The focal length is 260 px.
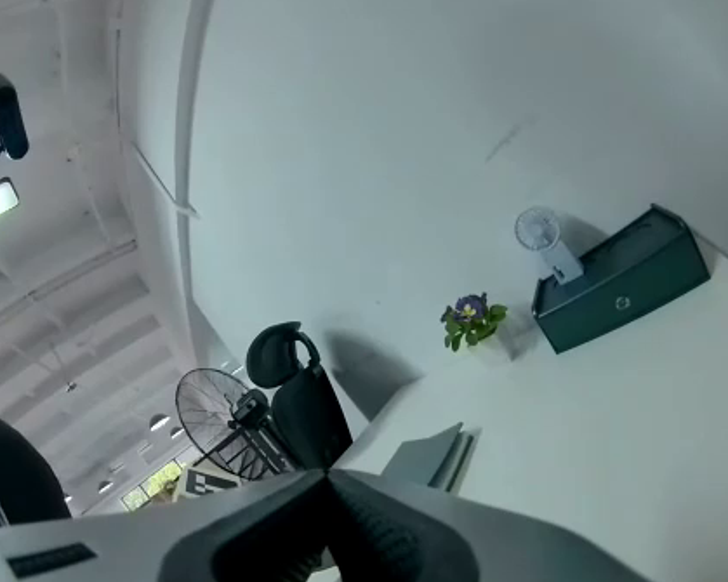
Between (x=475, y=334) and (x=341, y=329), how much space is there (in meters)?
0.511

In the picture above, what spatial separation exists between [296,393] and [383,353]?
300 mm

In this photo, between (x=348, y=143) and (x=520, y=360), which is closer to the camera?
(x=520, y=360)

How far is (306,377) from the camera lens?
2.292 ft

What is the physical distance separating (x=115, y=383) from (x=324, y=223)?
5.310m

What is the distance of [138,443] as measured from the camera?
4034 mm

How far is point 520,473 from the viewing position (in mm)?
212

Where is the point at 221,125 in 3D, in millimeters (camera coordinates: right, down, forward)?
(-484, -607, 798)

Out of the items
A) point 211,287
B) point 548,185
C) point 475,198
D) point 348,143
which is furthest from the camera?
point 211,287

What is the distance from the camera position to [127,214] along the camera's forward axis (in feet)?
6.739

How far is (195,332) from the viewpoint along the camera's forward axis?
7.855ft

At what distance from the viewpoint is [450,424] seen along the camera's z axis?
1.299 ft

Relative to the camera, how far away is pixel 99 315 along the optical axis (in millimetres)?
2444

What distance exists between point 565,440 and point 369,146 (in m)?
0.600

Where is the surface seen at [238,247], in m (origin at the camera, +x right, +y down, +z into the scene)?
(-0.537, -0.201, 1.069)

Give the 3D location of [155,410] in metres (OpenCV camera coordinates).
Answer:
(-4.519, 2.496, 4.263)

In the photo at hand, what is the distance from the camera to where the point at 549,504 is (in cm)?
15.6

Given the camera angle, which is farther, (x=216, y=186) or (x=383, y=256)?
(x=216, y=186)

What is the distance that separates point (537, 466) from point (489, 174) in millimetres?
443

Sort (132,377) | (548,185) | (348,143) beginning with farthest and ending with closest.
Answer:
(132,377)
(348,143)
(548,185)

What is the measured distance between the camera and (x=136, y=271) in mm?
2779

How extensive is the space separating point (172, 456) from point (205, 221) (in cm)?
626.8
